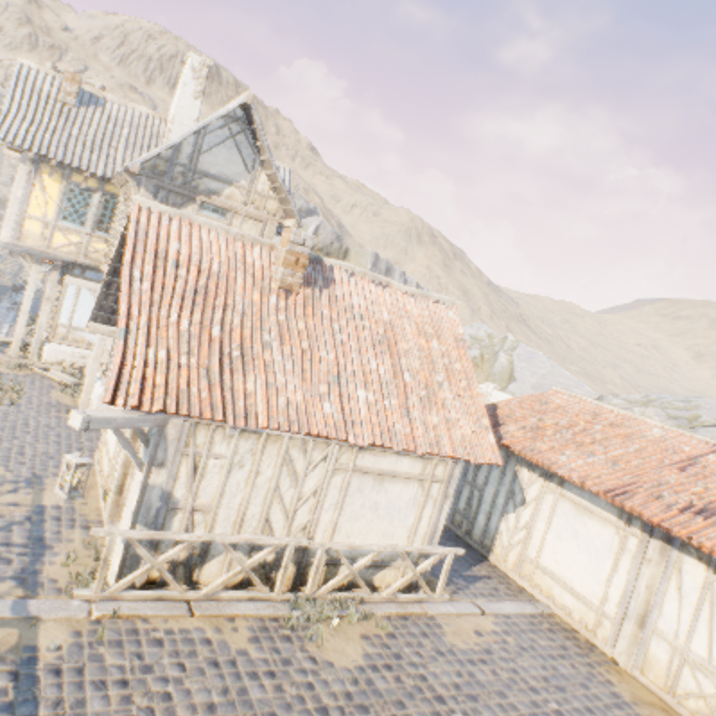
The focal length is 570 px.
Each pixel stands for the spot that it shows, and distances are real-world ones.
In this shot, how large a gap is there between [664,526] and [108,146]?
19.4m

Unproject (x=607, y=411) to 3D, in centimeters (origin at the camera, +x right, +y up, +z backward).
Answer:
(683, -143, -1599)

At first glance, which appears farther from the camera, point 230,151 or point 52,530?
point 230,151

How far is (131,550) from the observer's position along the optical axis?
8.90 m

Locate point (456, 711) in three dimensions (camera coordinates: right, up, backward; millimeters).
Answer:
(1430, -5141, -8717)

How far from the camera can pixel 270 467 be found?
9.70 meters

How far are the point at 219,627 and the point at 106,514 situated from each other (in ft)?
11.1

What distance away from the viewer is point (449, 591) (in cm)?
1252

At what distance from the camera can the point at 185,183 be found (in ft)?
52.4

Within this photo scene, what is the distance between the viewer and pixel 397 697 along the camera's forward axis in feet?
28.3

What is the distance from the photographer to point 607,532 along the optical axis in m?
12.4

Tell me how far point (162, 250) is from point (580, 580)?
35.8ft

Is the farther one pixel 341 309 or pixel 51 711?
pixel 341 309

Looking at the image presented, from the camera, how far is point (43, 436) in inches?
555

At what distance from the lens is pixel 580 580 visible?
12.7 meters

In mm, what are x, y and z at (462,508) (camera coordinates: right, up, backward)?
(2848, -4109, -16137)

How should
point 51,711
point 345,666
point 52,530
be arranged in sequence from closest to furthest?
point 51,711 → point 345,666 → point 52,530

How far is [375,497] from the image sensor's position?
1084 centimetres

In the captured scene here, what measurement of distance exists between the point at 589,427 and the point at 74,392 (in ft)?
49.2

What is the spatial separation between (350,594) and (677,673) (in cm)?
596

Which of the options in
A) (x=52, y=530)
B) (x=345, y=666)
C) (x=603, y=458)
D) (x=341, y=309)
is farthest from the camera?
(x=603, y=458)

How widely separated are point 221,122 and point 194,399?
10401 millimetres

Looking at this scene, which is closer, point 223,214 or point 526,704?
point 526,704
